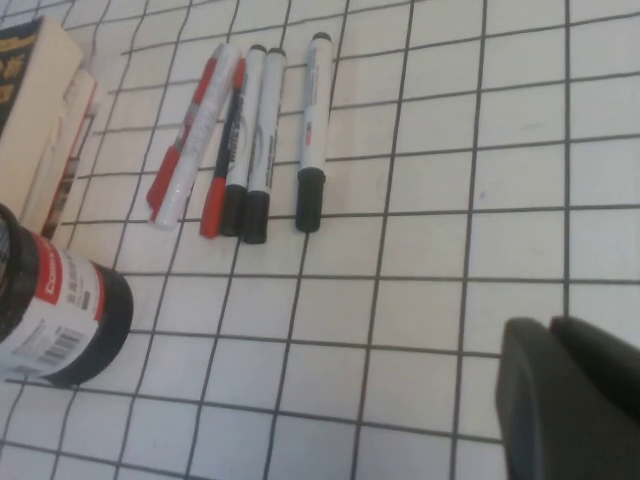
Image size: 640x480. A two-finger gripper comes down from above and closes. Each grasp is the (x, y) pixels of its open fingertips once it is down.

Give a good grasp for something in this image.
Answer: [[294, 135], [346, 125]]

